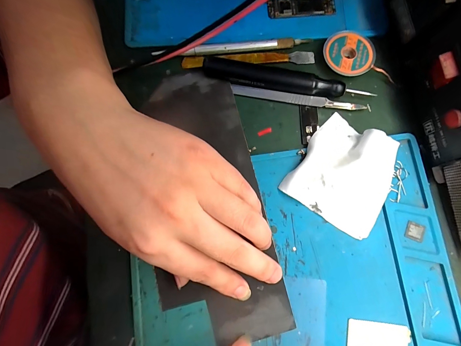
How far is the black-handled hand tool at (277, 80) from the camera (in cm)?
21.1
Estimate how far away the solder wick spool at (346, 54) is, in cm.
21.6
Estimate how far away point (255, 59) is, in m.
0.217
